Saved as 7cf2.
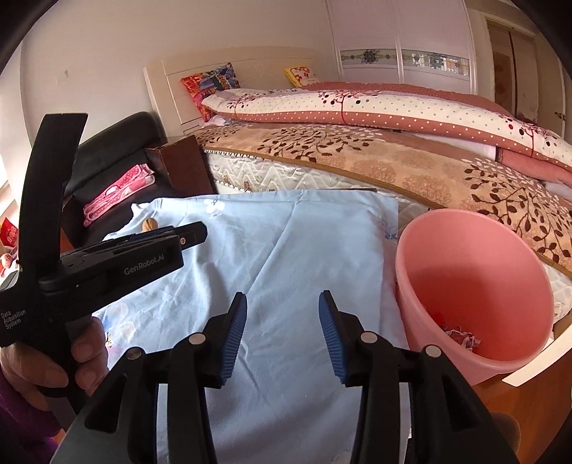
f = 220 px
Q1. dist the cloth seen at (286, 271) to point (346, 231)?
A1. 100 millimeters

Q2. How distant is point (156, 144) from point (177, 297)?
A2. 1302 millimeters

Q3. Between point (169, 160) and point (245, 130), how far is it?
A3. 355 millimeters

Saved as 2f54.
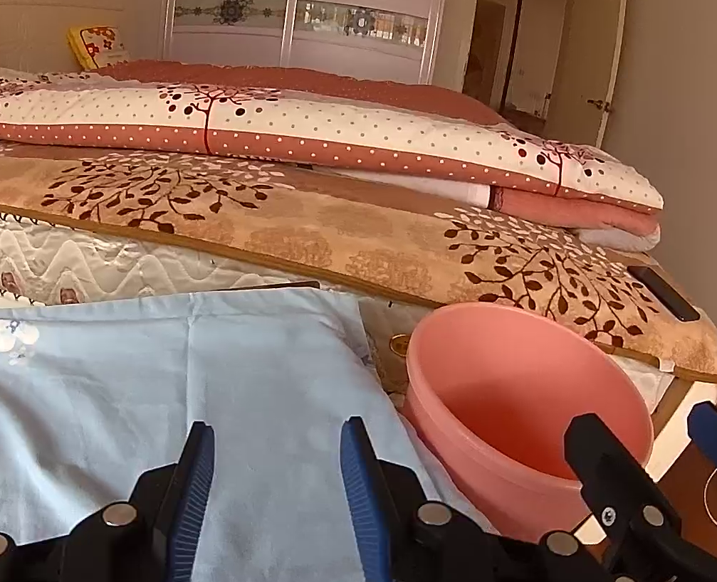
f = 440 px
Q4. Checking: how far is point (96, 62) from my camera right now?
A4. 1518 millimeters

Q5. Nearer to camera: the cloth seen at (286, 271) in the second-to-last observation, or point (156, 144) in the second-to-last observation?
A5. the cloth seen at (286, 271) in the second-to-last observation

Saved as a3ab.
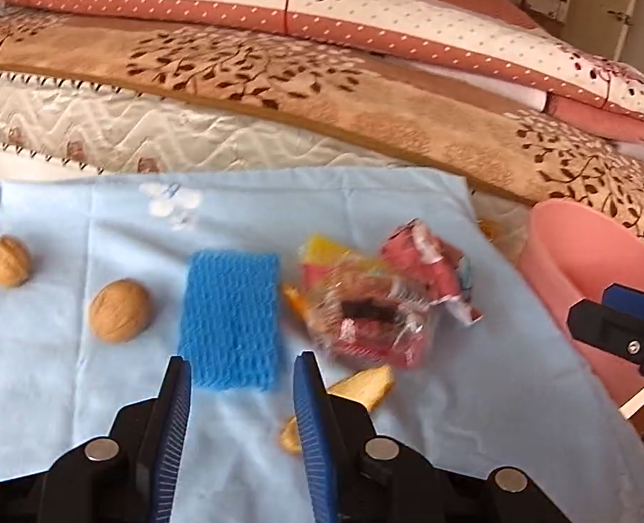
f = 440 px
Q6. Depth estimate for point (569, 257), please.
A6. 473 millimeters

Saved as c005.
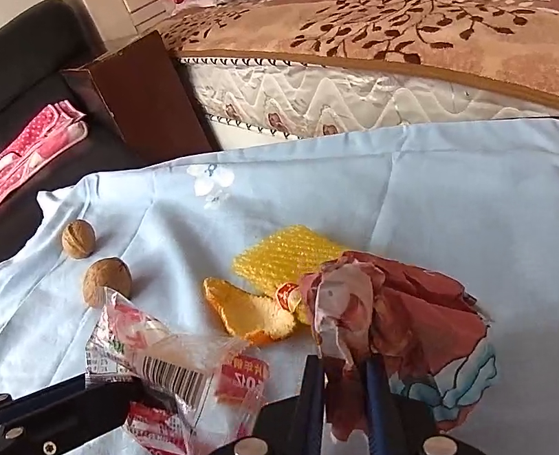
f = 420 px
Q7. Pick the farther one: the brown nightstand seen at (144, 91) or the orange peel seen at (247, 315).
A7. the brown nightstand

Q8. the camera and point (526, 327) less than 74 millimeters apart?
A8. nope

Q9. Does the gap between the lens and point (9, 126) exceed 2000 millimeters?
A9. nope

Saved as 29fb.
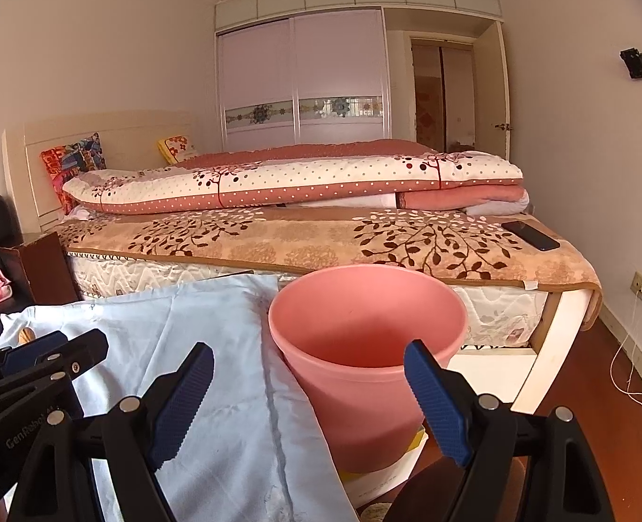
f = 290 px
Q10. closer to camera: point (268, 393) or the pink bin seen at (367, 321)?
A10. point (268, 393)

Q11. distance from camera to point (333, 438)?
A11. 288 millimeters

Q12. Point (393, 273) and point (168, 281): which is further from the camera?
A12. point (168, 281)

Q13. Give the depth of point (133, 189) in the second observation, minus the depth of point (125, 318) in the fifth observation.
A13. 213 millimeters

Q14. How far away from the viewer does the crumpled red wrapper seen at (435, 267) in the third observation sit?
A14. 259 millimeters

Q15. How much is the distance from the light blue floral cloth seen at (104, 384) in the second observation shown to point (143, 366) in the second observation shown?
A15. 34 millimeters

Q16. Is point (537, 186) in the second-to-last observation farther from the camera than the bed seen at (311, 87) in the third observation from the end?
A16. nope

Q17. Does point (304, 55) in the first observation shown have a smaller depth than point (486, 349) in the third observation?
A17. nope

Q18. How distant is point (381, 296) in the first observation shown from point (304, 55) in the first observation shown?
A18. 2496 millimeters

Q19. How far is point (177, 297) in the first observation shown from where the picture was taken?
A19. 246 millimeters

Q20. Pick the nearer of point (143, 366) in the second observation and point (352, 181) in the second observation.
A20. point (143, 366) in the second observation

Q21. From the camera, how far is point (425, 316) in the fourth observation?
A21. 122 millimeters

